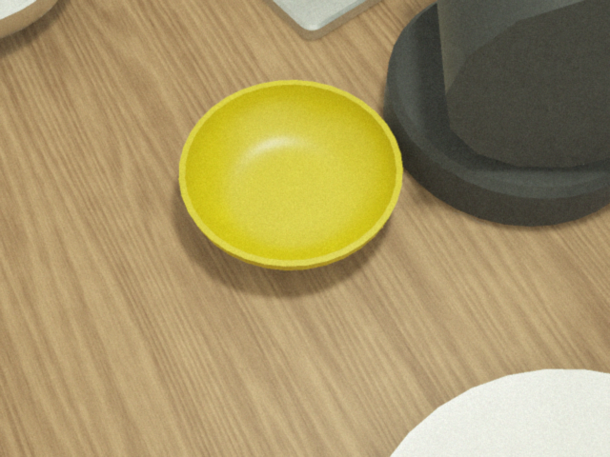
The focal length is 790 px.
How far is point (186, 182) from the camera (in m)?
0.389
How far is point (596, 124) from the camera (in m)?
0.350
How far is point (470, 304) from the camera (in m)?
0.387
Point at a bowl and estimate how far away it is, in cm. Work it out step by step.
Pixel: (291, 174)
Opposite edges: (179, 175), (401, 175)
Size in pixels = 401 - 179 = 222 px
True size: about 10.9 cm
Distance from the camera = focal length * true size / size in pixels = 790 * 10.9 / 222 = 38.8 cm
